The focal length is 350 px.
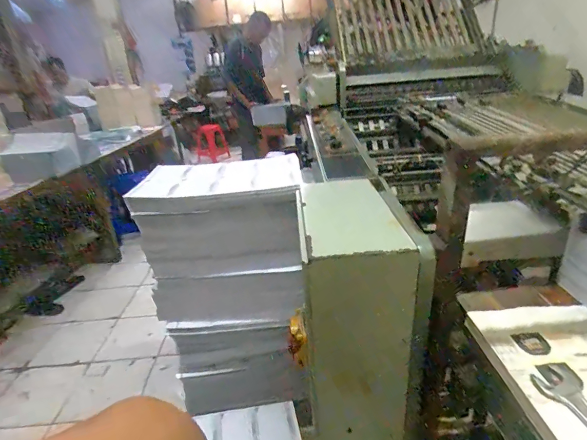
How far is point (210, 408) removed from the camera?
3.573 feet

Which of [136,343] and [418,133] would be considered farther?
[418,133]

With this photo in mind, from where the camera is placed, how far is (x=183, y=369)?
105.0 centimetres

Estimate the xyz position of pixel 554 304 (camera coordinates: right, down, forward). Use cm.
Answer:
(47.3, 15.3, 63.5)

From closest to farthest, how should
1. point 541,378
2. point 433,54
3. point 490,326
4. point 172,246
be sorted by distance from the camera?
point 541,378 → point 490,326 → point 172,246 → point 433,54

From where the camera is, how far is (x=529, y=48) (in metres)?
1.386

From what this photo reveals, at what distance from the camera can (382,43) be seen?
5.249 feet

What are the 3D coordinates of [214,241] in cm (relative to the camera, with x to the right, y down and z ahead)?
(-20.5, 5.5, 91.5)

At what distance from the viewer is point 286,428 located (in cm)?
94.6

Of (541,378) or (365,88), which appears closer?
(541,378)

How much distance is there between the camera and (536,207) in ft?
2.140

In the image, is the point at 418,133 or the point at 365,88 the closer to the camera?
the point at 418,133

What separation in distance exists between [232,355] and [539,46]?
1.580 m

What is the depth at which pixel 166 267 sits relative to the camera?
0.940 m

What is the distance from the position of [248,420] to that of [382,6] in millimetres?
1736

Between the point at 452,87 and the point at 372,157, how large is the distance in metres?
0.609

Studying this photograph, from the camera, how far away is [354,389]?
1.085 m

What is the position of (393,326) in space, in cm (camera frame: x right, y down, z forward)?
(30.5, 32.6, 107.5)

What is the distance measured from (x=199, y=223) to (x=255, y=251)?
0.536ft

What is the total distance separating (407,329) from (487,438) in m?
0.338

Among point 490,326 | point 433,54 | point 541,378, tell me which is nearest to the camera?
point 541,378

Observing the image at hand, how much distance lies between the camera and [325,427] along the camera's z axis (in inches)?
42.55

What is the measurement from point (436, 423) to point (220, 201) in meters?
0.871
